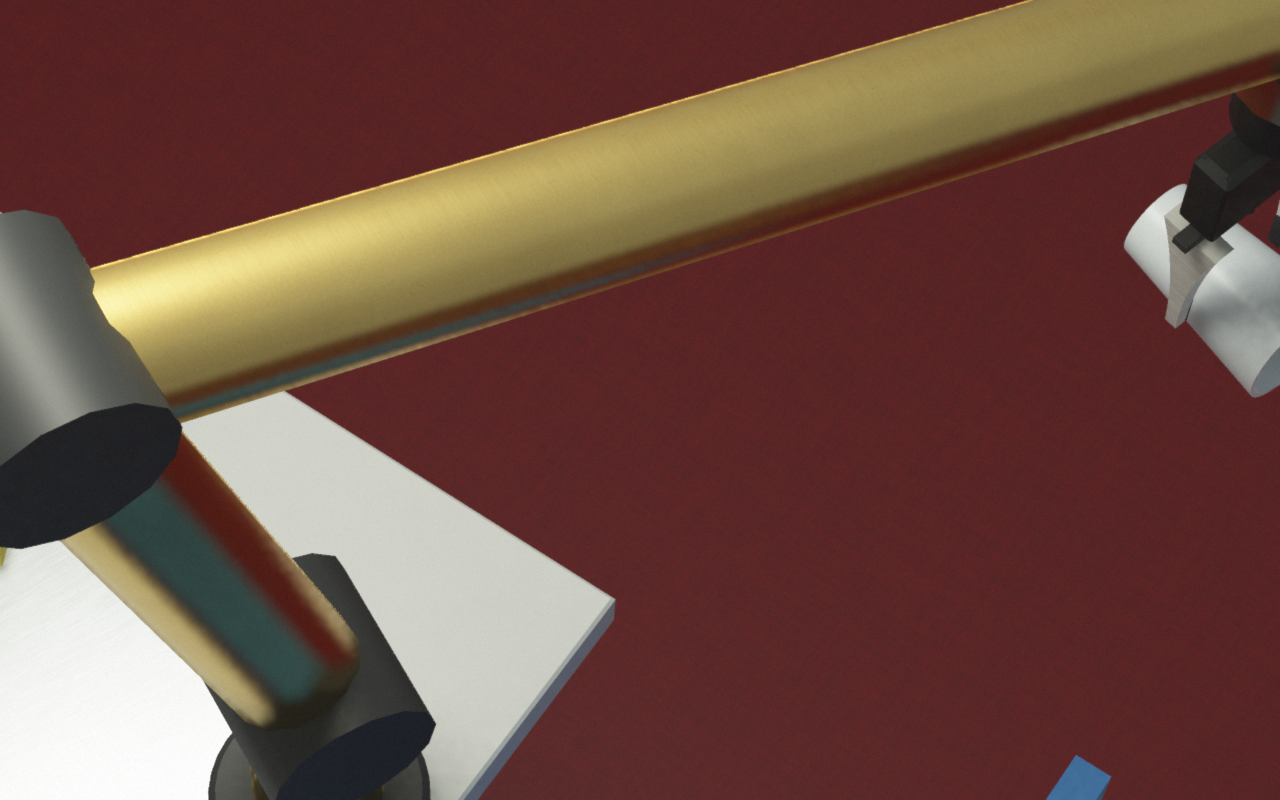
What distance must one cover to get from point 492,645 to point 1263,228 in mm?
1291

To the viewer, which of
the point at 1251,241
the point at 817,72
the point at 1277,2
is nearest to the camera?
the point at 817,72

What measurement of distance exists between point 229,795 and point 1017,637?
1.124m

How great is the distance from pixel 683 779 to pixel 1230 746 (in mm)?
425

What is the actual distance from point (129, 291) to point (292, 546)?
0.603 meters

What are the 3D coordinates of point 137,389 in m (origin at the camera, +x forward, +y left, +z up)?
(1.317, 0.183, 0.004)

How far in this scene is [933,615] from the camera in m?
2.840

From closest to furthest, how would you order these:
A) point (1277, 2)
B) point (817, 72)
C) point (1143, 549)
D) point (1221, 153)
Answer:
point (817, 72)
point (1277, 2)
point (1221, 153)
point (1143, 549)

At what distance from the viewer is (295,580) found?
1.587m

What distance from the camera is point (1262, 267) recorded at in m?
1.895

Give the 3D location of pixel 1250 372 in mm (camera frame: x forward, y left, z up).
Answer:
(1890, -318, 14)

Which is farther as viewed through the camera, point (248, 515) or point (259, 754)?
point (259, 754)

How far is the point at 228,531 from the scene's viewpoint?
58.68 inches

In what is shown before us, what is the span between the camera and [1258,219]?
3029 mm

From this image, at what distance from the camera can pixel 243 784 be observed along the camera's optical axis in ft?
6.013

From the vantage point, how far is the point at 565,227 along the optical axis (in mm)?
1432

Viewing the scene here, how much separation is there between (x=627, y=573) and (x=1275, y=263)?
3.374ft

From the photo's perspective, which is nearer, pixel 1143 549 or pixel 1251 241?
pixel 1251 241

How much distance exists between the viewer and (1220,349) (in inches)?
74.95

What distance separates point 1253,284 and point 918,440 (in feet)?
3.392

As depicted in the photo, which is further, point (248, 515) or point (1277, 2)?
point (1277, 2)

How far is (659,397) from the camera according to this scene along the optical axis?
2.923m

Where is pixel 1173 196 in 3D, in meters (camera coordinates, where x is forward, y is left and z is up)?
(1.921, -0.283, 0.108)
